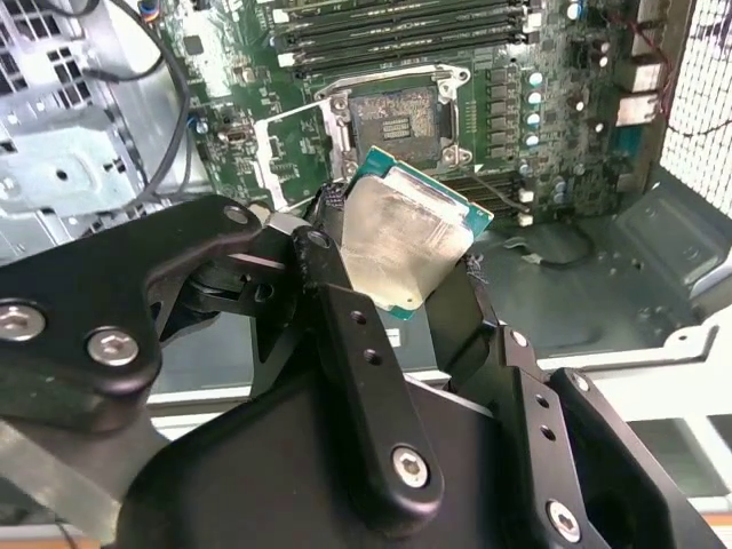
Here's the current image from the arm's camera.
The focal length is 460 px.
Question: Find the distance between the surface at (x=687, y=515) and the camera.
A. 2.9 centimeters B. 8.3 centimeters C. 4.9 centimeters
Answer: B.

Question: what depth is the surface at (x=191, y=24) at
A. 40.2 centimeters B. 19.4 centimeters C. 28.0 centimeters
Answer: C.

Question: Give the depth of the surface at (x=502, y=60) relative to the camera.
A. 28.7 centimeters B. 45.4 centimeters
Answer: A.

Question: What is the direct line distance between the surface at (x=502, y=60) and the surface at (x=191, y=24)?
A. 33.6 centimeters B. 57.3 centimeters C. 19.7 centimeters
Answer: C.

